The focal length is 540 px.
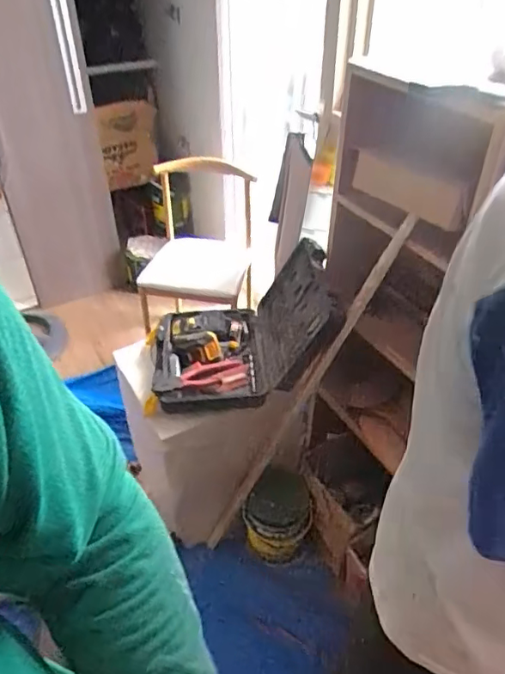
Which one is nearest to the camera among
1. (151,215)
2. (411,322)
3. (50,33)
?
(411,322)

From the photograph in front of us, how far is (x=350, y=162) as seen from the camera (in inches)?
44.44

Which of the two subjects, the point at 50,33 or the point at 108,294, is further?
the point at 108,294

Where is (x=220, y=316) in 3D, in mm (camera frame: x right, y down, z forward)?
(-89, -56, 1475)

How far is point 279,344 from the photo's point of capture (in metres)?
1.354

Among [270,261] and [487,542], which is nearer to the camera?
[487,542]

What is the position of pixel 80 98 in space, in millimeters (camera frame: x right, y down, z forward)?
(-696, -963, 2167)

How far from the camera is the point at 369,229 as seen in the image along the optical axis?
3.960 ft

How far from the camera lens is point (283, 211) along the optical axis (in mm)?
2336

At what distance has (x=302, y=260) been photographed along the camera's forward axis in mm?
1326

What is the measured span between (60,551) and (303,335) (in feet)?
3.323

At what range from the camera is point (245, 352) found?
1372 millimetres

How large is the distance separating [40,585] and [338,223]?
1.082 metres

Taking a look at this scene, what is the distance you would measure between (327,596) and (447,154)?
1.127m

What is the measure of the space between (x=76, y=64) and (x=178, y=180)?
0.608 meters

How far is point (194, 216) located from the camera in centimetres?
258.2

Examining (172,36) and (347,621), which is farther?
(172,36)

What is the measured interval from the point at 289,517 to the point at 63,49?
194.8 cm

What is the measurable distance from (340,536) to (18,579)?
119.8 cm

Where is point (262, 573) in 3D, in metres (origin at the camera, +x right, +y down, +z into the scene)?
(0.027, 0.656, 1.487)

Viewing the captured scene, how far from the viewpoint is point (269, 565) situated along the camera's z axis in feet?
4.927

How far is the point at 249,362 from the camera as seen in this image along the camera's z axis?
134.4 centimetres

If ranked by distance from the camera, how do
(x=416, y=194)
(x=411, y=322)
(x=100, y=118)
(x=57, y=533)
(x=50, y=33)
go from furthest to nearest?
(x=100, y=118), (x=50, y=33), (x=411, y=322), (x=416, y=194), (x=57, y=533)
